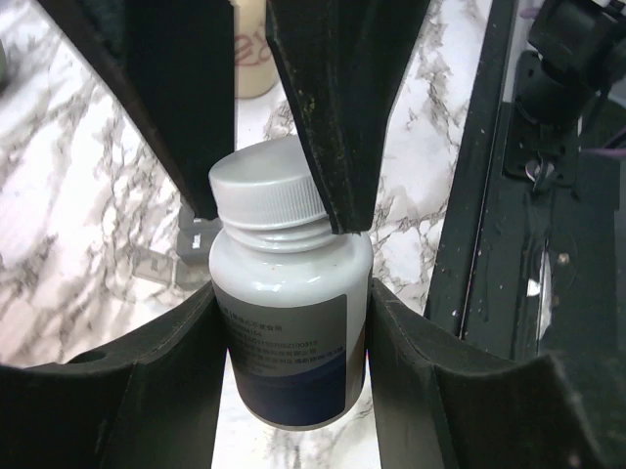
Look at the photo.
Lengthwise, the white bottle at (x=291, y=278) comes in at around 9 cm.
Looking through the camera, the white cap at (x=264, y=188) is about 9 cm away.
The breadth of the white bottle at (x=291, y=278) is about 5 cm.
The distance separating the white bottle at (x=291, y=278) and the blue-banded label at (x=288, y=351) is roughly 2 cm.
